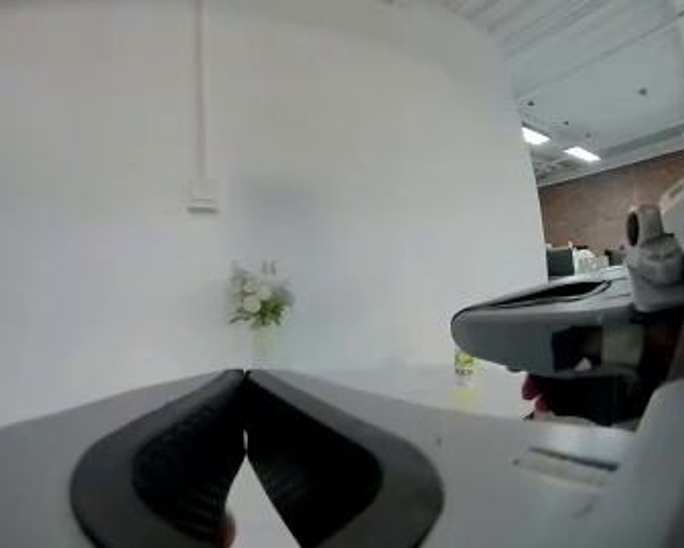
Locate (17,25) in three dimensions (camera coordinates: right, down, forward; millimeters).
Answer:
(-998, -809, 415)

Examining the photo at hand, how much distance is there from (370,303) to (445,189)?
628 millimetres

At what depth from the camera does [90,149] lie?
2.011 feet

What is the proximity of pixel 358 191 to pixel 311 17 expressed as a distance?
77.7cm

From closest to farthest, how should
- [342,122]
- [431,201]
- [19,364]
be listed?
[19,364], [342,122], [431,201]

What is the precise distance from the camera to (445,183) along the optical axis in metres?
1.35

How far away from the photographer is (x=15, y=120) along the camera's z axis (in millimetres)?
473

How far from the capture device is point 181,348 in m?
0.77

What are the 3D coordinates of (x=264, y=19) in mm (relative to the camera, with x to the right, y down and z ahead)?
(-233, -969, 906)

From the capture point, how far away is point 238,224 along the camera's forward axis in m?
0.86

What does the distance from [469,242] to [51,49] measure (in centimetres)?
179.4

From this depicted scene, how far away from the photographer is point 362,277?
1091 mm

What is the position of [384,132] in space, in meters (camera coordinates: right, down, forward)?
(0.190, -0.551, 1.174)

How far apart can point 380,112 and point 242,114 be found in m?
0.59

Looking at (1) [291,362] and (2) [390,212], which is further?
(2) [390,212]

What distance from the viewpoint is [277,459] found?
0.318 feet

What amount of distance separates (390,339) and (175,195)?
884 millimetres

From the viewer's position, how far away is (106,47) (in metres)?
0.61

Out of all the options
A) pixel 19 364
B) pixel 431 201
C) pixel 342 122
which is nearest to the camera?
pixel 19 364

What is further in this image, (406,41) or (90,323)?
(406,41)

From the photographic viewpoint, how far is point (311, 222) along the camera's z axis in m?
0.99

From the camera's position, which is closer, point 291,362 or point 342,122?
point 291,362

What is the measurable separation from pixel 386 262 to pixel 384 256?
0.077 feet
